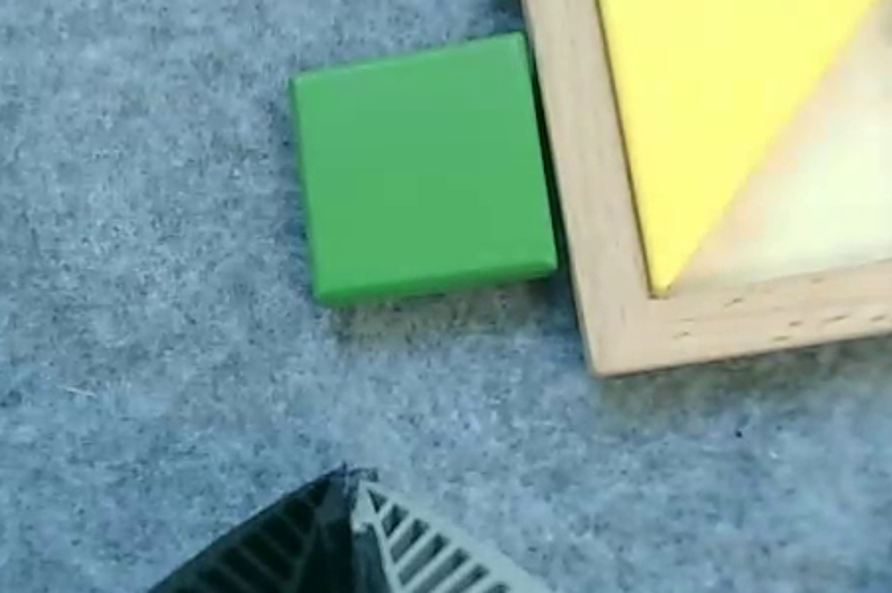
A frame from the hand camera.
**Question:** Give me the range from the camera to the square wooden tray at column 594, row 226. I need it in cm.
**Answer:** 12.1 cm.

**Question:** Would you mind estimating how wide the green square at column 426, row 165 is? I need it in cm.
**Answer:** 3.4 cm.

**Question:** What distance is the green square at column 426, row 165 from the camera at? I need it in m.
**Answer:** 0.123 m.

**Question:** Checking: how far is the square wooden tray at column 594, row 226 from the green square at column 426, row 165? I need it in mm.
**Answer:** 24 mm.

